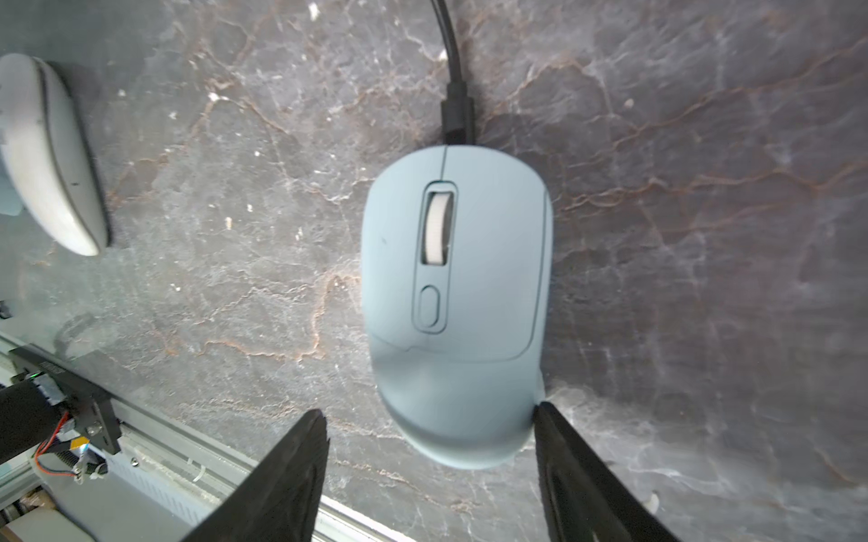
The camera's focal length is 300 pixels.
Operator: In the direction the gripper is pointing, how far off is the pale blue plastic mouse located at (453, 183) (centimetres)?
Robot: 2.2 cm
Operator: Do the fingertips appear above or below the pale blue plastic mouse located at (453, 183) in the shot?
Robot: below
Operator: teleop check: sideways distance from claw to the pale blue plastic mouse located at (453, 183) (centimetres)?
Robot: right 0.7 cm
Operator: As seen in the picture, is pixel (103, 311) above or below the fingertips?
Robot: above
